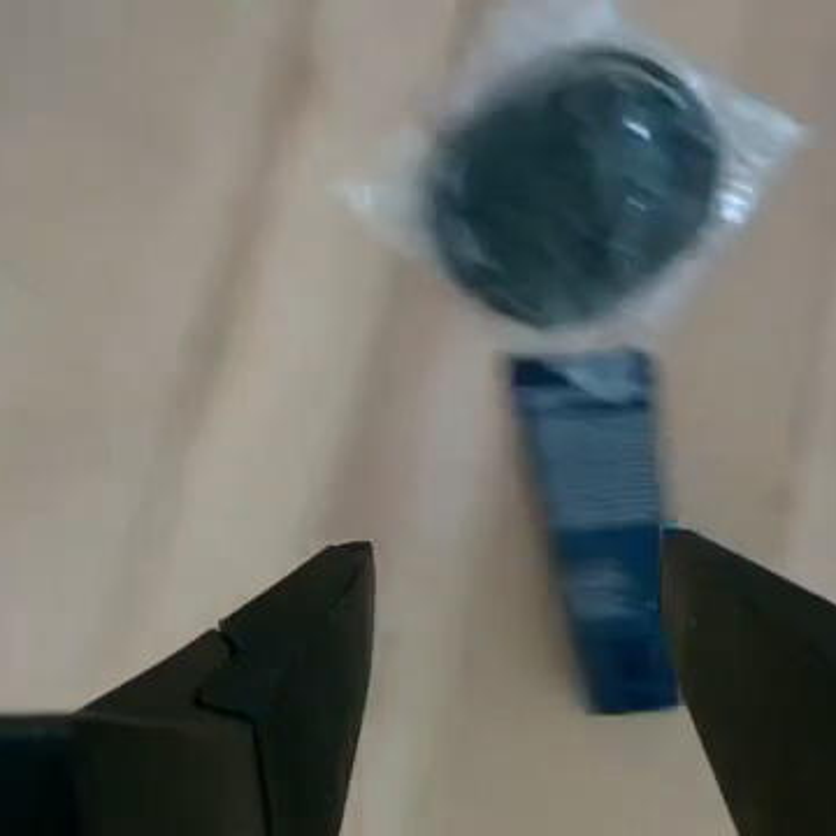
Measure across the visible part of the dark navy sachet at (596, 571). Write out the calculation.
Actual span: about 9.8 cm
Opposite edges: (581, 359), (606, 711)
Span in pixels = sqrt((606 - 581)^2 + (711 - 359)^2) = 353 px
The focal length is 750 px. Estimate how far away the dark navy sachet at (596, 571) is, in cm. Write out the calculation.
Depth = focal length * actual span / span in pixels = 750 * 9.8 / 353 = 20.8 cm
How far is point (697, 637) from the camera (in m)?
0.092
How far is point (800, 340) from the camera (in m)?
0.238
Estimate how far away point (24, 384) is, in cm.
20.9
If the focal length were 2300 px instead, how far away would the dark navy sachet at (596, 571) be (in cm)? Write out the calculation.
Depth = focal length * actual span / span in pixels = 2300 * 9.8 / 353 = 63.9 cm
